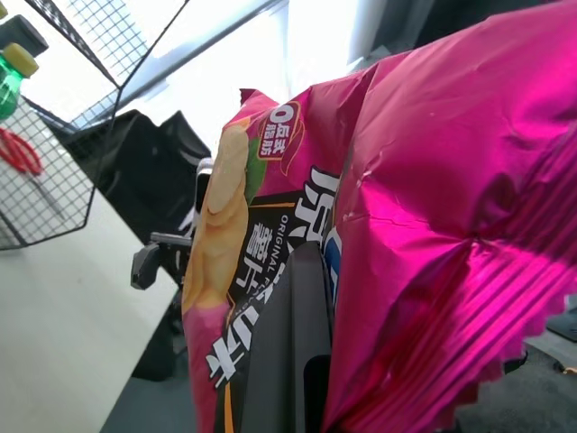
**Question:** In three-dimensional space, how far apart are the surface at (418,213) and the surface at (27,310)? No need to be exact.
**Answer:** It comes to 42 cm.

**Question:** In three-dimensional space, how far apart are the surface at (37,193) and the surface at (472,265)? No need to be exact.
**Answer:** It comes to 63 cm.

**Question:** In three-dimensional space, how far apart are the surface at (4,164) and the surface at (36,383)? No need to be exact.
**Answer:** It comes to 35 cm.

**Question:** Depth of the surface at (418,213) from the viewer? No need to be exact.
**Answer:** Looks like 7 cm.

